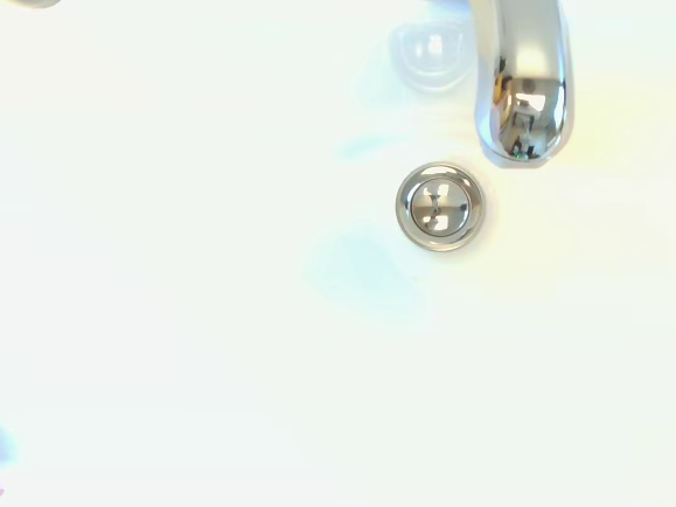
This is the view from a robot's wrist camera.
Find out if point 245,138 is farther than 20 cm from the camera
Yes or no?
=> yes
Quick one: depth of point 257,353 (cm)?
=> approximately 45.5 cm
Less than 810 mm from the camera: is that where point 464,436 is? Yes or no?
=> yes
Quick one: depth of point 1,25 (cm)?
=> approximately 48.0 cm
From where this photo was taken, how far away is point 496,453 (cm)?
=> approximately 44.0 cm
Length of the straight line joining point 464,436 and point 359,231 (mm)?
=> approximately 147 mm
